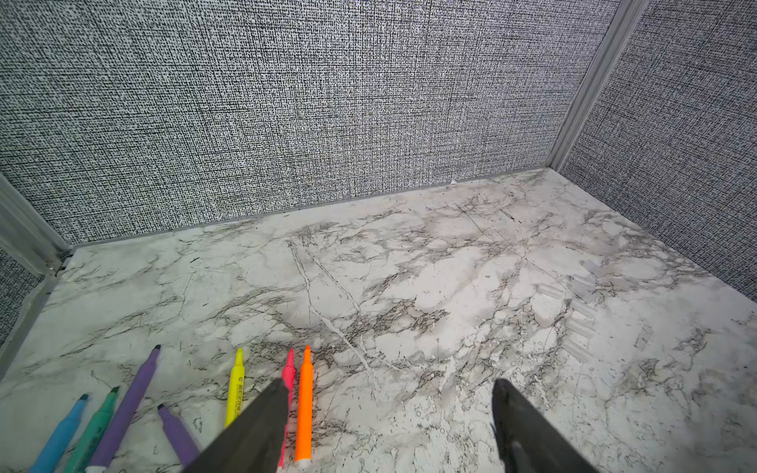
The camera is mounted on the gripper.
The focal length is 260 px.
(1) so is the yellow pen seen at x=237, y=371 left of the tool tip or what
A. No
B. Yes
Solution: B
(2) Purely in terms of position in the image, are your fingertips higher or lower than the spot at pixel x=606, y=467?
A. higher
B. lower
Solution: A
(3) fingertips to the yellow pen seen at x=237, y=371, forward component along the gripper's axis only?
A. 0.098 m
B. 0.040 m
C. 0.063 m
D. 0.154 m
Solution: D
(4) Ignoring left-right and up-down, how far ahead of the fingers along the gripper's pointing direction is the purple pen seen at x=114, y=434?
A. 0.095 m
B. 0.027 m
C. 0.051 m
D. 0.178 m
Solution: A
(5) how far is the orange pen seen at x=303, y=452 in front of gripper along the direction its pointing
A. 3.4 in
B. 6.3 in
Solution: A
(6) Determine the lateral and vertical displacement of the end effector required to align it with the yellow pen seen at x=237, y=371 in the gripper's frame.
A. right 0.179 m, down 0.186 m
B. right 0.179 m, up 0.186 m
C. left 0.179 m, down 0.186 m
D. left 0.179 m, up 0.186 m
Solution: C
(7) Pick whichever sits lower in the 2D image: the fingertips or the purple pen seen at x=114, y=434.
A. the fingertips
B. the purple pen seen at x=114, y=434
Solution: B
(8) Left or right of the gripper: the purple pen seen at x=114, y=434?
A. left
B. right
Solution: A
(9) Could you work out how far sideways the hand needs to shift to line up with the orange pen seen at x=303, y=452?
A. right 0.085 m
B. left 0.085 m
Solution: B
